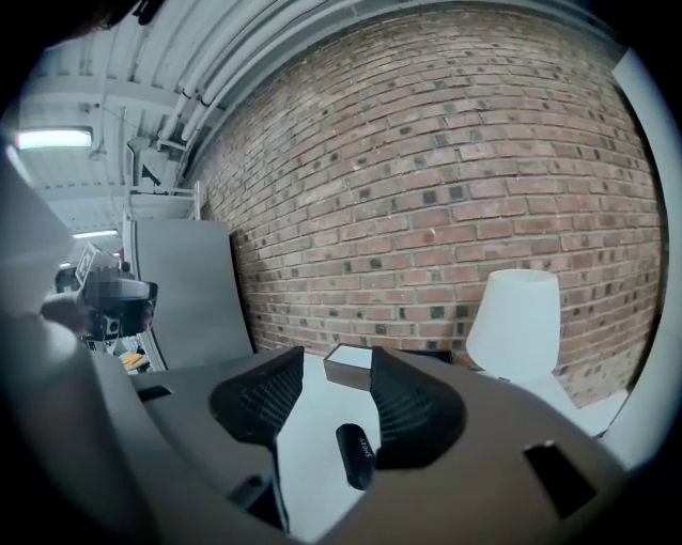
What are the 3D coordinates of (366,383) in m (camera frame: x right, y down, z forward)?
(0.083, 0.363, 0.466)

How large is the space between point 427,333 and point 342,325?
0.321 meters

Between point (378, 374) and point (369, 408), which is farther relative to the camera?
point (369, 408)

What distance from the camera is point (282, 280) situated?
76.1 cm

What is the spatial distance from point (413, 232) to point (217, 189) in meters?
1.411

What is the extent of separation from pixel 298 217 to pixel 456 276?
630 millimetres

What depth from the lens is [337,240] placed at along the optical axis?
1.938 ft

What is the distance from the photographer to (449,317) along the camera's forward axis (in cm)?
45.0

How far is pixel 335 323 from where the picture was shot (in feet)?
2.147

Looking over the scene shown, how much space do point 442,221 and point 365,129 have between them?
1.398ft

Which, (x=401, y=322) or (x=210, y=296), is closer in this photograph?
(x=401, y=322)

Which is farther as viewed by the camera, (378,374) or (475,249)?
(475,249)

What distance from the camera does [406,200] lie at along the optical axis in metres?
0.457

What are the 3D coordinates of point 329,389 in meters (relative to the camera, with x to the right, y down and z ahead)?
(-0.039, 0.419, 0.503)

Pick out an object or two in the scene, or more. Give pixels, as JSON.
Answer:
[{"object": "case", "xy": [357, 455]}]

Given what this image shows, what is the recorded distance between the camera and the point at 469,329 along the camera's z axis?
422 mm

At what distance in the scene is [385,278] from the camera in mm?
530

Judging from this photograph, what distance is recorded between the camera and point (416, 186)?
0.436 meters
